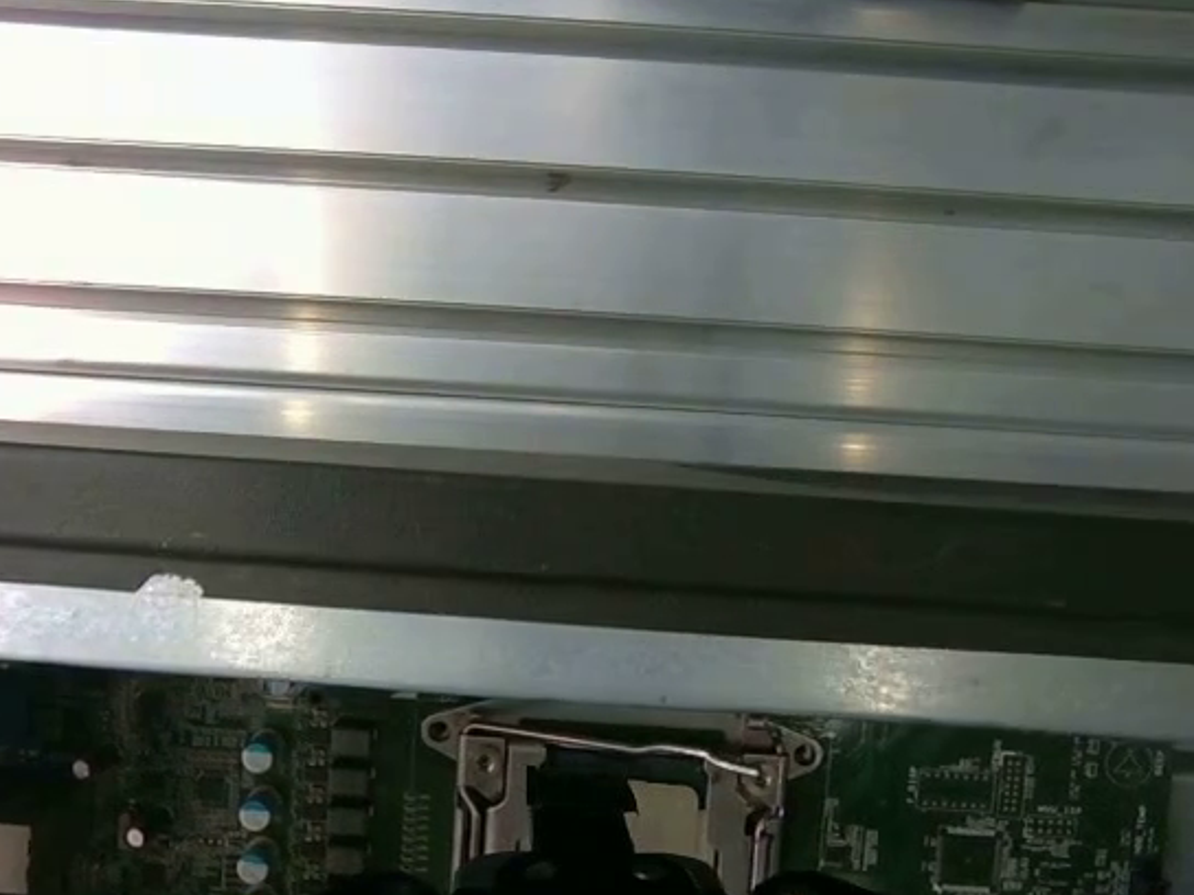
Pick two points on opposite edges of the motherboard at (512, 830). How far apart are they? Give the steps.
Physical span: about 28.7 cm
Edge pixels: (27, 830), (1164, 830)
Apparent span = 1164 - 27 = 1137 px
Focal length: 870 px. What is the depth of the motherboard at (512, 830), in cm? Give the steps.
Depth = focal length * physical span / apparent span = 870 * 28.7 / 1137 = 22.0 cm
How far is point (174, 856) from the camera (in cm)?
22.9
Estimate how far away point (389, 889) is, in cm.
10.8
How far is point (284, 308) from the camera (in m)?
0.247
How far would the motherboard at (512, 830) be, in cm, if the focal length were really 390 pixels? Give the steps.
Depth = focal length * physical span / apparent span = 390 * 28.7 / 1137 = 9.8 cm
